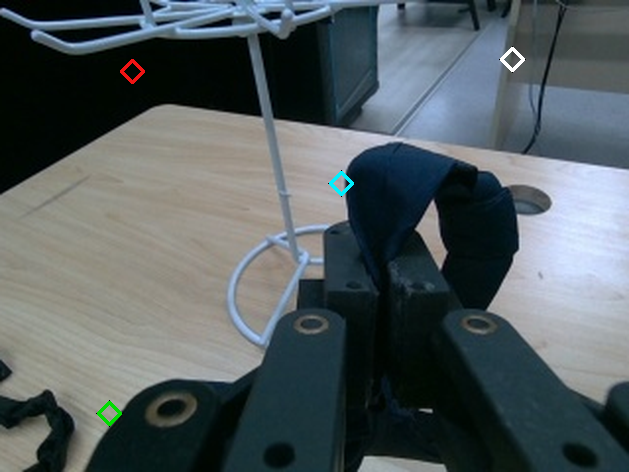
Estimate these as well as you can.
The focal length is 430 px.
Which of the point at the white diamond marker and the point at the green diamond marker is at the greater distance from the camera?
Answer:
the point at the white diamond marker
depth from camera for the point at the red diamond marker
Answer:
123.0 cm
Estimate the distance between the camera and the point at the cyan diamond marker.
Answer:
45.0 cm
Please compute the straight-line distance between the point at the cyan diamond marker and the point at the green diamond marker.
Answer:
28.9 cm
